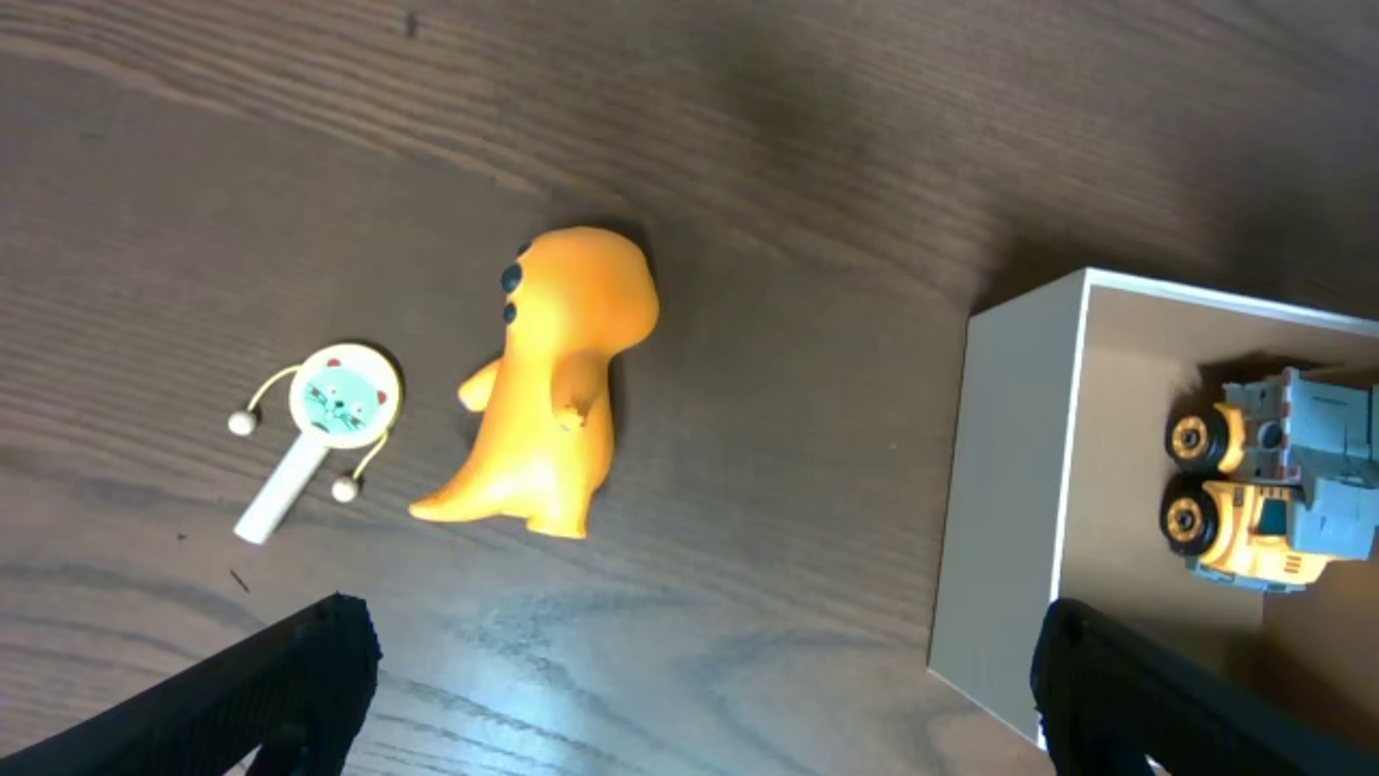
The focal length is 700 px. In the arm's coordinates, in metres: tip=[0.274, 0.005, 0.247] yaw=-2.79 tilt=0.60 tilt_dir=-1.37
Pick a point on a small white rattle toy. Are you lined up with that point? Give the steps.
Small white rattle toy: at (347, 384)
Spot straight below the gripper: (637, 525)
Offset right in the image: about -0.141 m
Offset up in the image: about 0.066 m
Image right, in the arm's axes = (cos(yaw), sin(yaw)) = (cos(-2.79), sin(-2.79)) = (-0.939, -0.344)
Image up, in the arm's axes = (-sin(yaw), cos(yaw)) = (0.344, -0.939)
Move = offset right * image right + offset up * image up = -0.141 * (-0.939, -0.344) + 0.066 * (0.344, -0.939) = (0.155, -0.013) m
New position = tip + move = (0.274, 0.005) + (0.155, -0.013) = (0.429, -0.008) m
Length of the move = sqrt(0.155^2 + (-0.013)^2) = 0.156 m
Lined up (within 0.02 m)? 0.156 >= 0.02, so no
